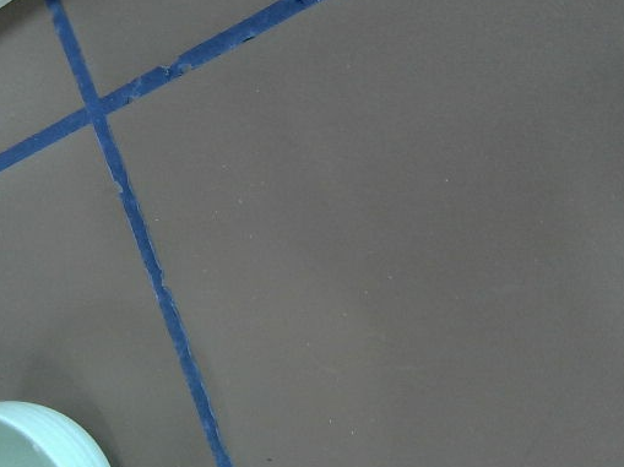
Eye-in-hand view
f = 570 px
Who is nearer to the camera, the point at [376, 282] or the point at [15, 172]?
the point at [376, 282]
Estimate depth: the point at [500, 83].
roughly 0.254 m
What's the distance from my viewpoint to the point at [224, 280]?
roughly 0.303 m
